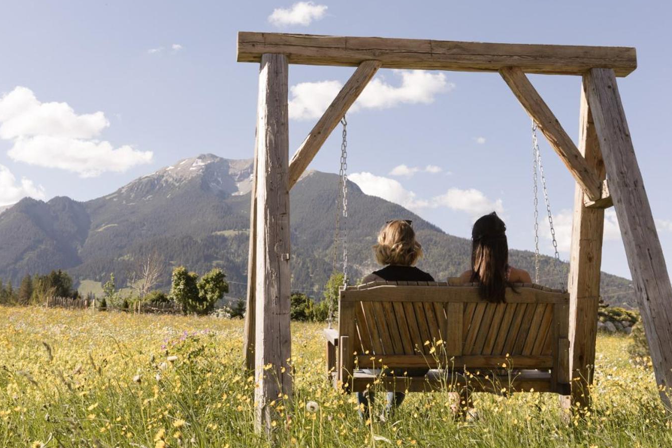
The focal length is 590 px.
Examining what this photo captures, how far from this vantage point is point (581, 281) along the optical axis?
20.1 ft

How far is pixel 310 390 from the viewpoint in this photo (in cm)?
558

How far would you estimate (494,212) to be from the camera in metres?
5.55

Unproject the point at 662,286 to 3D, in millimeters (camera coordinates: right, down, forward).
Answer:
(2880, 552, 5266)

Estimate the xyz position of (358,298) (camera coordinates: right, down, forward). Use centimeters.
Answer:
(19, 61, 488)

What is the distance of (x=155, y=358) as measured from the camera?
512cm

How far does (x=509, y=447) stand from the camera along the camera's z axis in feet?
10.8

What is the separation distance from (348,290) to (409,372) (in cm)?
96

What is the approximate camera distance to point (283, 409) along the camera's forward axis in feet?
14.1

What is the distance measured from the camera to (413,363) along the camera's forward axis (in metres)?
4.97

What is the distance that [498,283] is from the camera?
5064mm

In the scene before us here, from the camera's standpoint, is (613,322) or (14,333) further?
(613,322)

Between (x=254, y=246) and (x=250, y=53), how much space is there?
5.91 ft

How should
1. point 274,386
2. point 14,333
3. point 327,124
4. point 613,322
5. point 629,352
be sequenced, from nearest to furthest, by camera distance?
point 274,386
point 327,124
point 14,333
point 629,352
point 613,322

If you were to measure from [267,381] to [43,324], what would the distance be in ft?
42.2

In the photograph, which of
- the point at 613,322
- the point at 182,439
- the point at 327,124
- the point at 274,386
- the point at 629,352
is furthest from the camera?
the point at 613,322

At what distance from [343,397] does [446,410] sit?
875 mm

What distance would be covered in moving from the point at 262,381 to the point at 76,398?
4.53 ft

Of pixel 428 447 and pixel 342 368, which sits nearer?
pixel 428 447

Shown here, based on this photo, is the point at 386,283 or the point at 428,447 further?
the point at 386,283

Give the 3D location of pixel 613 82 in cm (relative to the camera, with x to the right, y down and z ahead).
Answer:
(274, -139, 590)

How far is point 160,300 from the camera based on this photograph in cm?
4119

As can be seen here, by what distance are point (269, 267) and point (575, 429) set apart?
2720 millimetres
